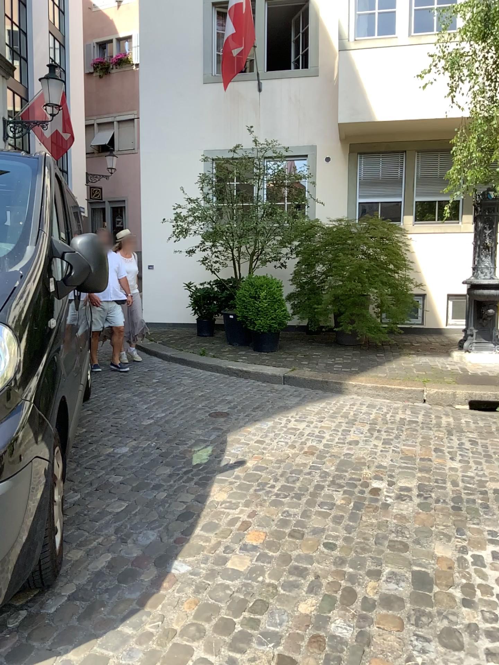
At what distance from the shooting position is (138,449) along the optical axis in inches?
153

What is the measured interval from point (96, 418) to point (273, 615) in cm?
287

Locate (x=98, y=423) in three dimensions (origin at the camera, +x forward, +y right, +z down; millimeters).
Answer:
(4453, -1222, 748)

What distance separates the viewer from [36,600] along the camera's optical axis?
217cm

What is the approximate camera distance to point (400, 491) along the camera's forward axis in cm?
326

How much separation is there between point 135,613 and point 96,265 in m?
1.50

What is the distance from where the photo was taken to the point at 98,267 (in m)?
2.63

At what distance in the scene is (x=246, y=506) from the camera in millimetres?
3008

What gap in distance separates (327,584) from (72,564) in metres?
1.11

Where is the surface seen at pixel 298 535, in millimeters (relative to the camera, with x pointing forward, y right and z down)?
(2711, 237, 1004)

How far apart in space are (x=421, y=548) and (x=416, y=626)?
0.59 m

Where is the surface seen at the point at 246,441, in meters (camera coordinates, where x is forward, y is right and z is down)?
(4.14, -0.03, 0.83)

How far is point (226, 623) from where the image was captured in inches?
80.0

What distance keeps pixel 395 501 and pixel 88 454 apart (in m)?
2.02

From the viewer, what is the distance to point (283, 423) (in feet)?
15.4

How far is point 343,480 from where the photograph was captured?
134 inches

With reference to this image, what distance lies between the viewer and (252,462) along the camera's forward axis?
370 centimetres
